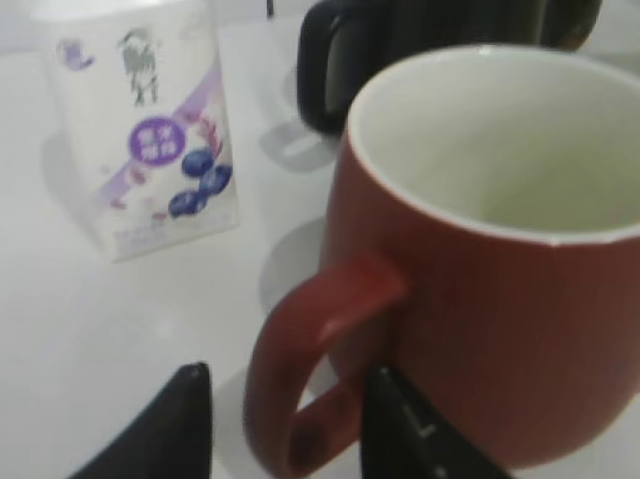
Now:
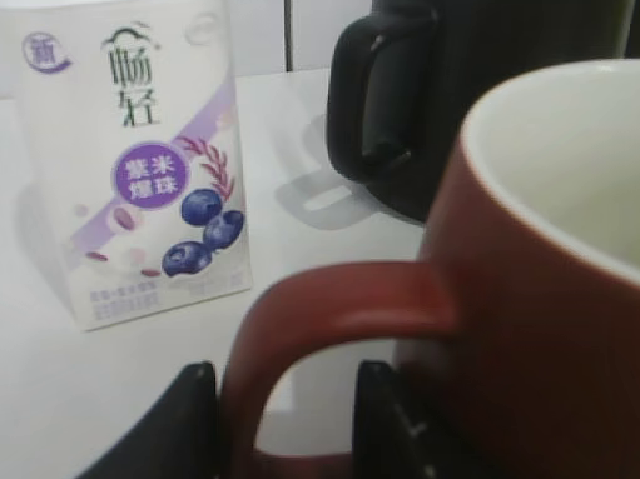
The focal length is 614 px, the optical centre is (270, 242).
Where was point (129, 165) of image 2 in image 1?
[140, 135]
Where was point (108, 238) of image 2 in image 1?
[126, 190]
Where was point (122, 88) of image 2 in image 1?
[132, 77]
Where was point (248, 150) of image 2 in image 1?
[235, 101]
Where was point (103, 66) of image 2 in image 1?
[117, 62]
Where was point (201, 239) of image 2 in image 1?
[197, 188]
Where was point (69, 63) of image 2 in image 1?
[92, 61]
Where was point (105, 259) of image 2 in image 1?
[125, 207]
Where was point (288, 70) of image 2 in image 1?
[270, 15]
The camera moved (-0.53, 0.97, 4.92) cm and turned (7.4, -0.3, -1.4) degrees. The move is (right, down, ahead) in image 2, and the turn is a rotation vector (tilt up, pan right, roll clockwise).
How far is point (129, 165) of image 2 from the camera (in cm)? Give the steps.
Same point in image 1: (140, 135)
Lens distortion: small
Without the rotation = (140, 135) rotated by (-7.4, 0.3, 1.4) degrees = (147, 212)
Disparity in y = 212 - 165 = 47 px
Pixels from centre = 212 - 242 = -30 px
Depth = (focal length * move down - pixels from centre * move ahead) / disparity = (614 * 0.97 - (-30) * 4.92) / 47 = (595.58 - (-147.6)) / 47 = 743.18 / 47 = 15.8 cm
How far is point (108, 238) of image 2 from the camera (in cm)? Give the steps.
Same point in image 1: (126, 190)
Lens distortion: small
Without the rotation = (126, 190) rotated by (-7.4, 0.3, 1.4) degrees = (130, 266)
Disparity in y = 266 - 238 = 28 px
Pixels from centre = 266 - 242 = 24 px
Depth = (focal length * move down - pixels from centre * move ahead) / disparity = (614 * 0.97 - 24 * 4.92) / 28 = (595.58 - 118.08) / 28 = 477.5 / 28 = 17.1 cm
